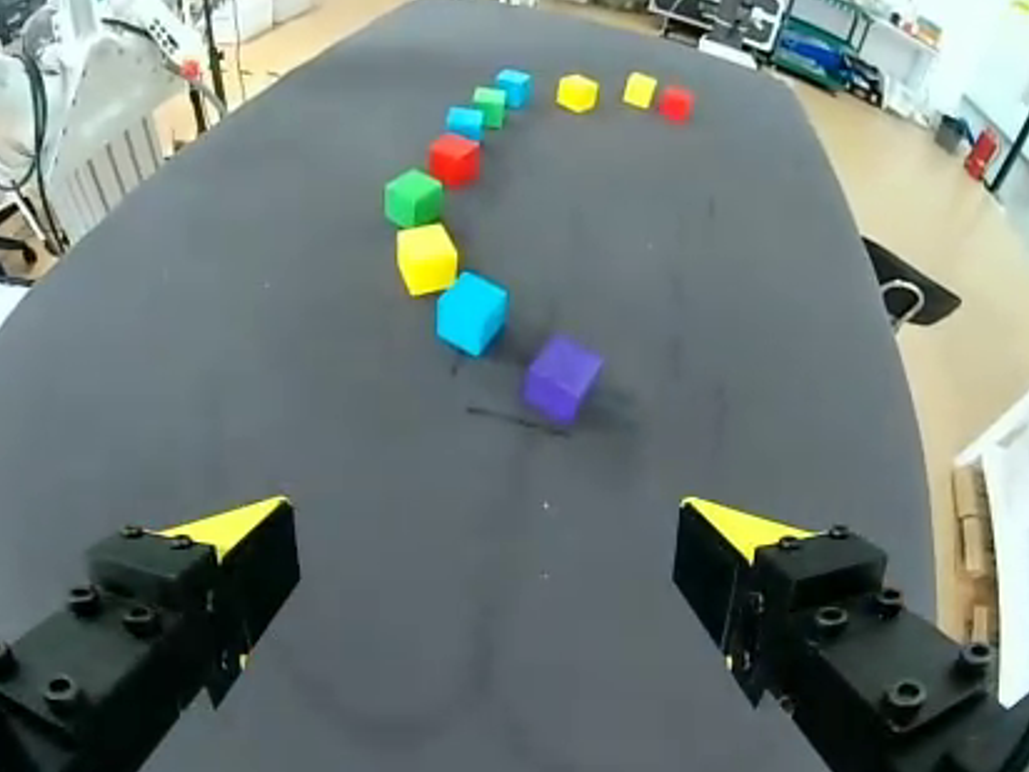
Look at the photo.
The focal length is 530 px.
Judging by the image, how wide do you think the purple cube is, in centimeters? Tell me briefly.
About 3.3cm across.
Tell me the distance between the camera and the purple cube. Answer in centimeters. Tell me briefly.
About 26.9cm from the camera.
